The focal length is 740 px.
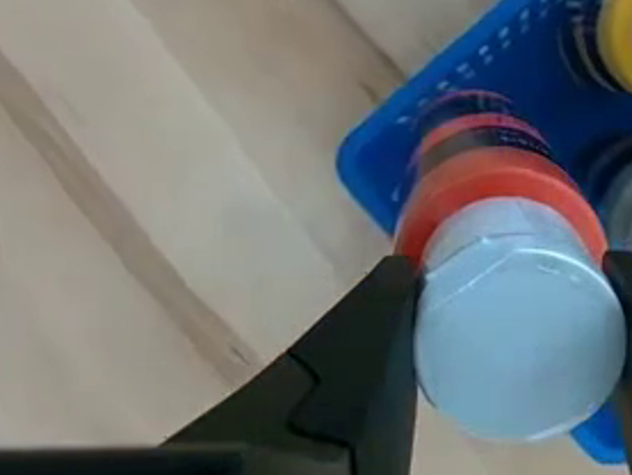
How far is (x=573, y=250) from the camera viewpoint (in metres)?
0.09

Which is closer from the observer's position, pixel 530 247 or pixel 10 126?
pixel 530 247

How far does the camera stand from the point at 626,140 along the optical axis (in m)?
0.21

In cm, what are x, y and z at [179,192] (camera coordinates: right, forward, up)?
(-4.4, 25.7, 1.5)

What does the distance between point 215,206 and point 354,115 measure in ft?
0.18

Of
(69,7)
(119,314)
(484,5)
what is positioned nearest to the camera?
(484,5)

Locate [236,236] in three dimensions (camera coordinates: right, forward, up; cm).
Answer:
(-2.5, 25.7, 0.1)

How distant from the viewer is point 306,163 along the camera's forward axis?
247 millimetres

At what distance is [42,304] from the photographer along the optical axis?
0.902ft

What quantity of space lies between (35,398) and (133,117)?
0.345ft

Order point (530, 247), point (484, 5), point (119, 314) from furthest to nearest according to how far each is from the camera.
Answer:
point (119, 314) > point (484, 5) > point (530, 247)

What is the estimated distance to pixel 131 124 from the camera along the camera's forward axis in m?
0.26

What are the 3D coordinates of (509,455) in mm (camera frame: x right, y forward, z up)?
(68, 259, -76)

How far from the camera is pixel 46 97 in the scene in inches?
10.14

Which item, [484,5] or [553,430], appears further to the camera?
[484,5]

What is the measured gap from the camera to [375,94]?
9.37 inches

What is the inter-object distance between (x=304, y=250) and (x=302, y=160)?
0.03 meters

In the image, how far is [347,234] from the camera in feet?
0.82

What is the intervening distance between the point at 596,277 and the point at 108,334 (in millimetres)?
214

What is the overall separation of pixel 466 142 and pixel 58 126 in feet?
0.56

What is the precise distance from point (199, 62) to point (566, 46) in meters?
0.12

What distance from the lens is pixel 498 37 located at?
0.19 m
